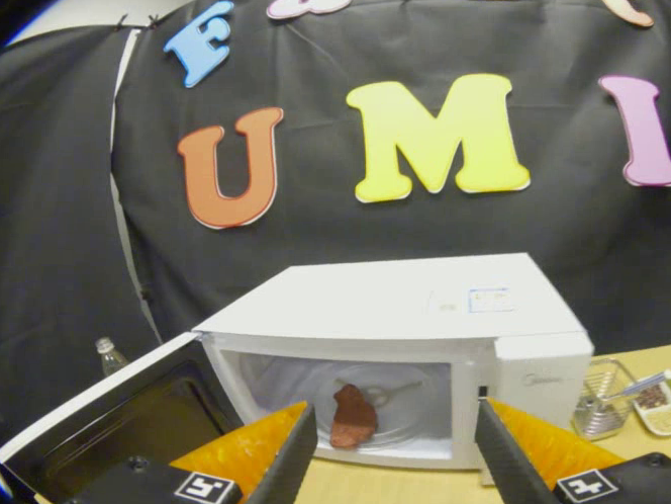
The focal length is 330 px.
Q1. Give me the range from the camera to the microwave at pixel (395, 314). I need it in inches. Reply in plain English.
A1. It's roughly 13.2 inches from the lens.

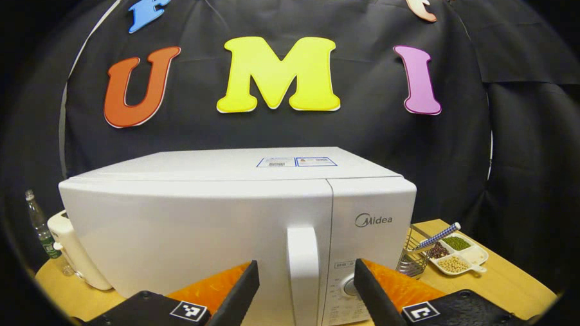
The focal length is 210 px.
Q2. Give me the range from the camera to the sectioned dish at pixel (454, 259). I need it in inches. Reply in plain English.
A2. It's roughly 10.8 inches from the lens.

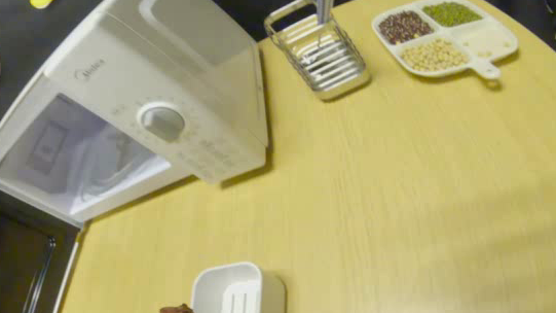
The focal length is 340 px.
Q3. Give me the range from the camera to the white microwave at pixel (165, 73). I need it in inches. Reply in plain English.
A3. It's roughly 10.0 inches from the lens.

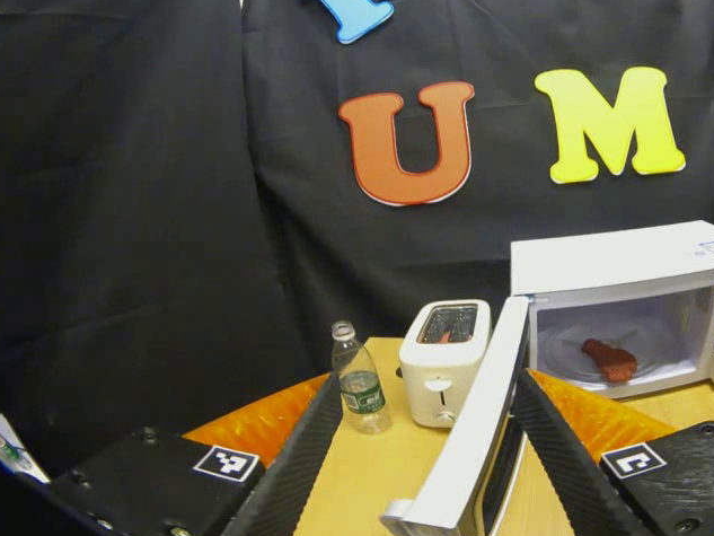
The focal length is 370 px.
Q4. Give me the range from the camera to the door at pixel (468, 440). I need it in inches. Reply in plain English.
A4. It's roughly 7.9 inches from the lens.

